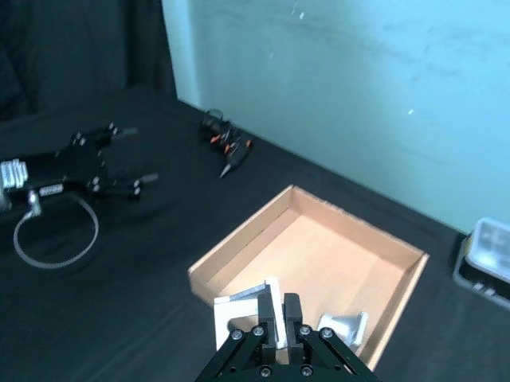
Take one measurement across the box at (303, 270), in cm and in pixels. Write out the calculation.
True span ≈ 20.2 cm
Edges: (230, 234), (399, 318)
Span in pixels = √((399 − 230)² + (318 − 234)²) = 189 px
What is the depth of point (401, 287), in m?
0.377
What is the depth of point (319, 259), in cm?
40.9
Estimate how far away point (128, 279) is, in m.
0.372
